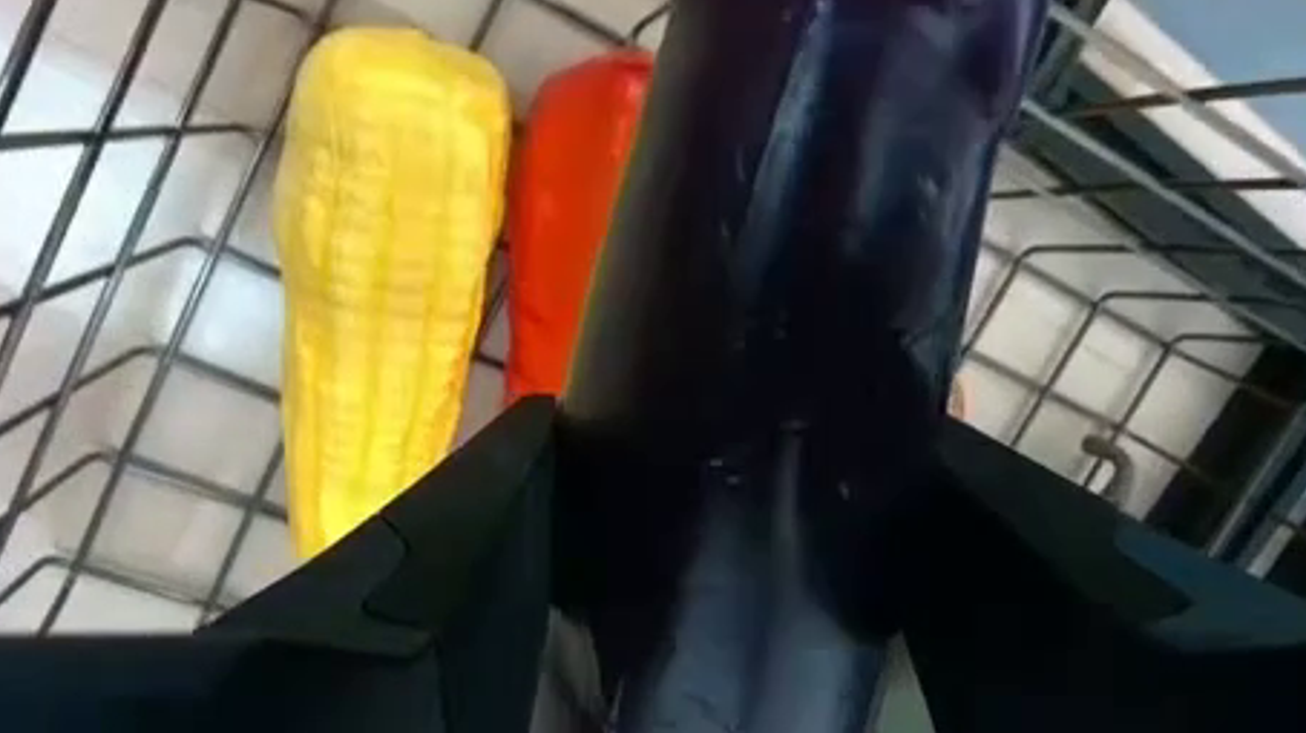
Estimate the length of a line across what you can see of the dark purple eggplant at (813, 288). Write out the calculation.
Real size ≈ 3.3 cm
Opposite edges: (606, 248), (962, 317)
Size in the image = √((962 − 606)² + (317 − 248)²) = 363 px
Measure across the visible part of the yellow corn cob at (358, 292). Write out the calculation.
Real size ≈ 3.4 cm
Opposite edges: (287, 287), (482, 303)
Size in the image = √((482 − 287)² + (303 − 287)²) = 196 px
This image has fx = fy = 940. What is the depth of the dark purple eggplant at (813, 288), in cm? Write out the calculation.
Distance from the camera = focal length × real size ÷ size in the image = 940 × 3.3 ÷ 363 = 8.5 cm
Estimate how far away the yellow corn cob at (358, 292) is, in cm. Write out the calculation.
Distance from the camera = focal length × real size ÷ size in the image = 940 × 3.4 ÷ 196 = 16.3 cm
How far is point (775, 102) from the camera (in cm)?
8.0
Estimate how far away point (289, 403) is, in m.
0.179
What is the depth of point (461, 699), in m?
0.066
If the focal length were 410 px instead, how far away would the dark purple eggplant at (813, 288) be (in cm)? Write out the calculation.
Distance from the camera = focal length × real size ÷ size in the image = 410 × 3.3 ÷ 363 = 3.7 cm
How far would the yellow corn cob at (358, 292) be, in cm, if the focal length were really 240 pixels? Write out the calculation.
Distance from the camera = focal length × real size ÷ size in the image = 240 × 3.4 ÷ 196 = 4.2 cm
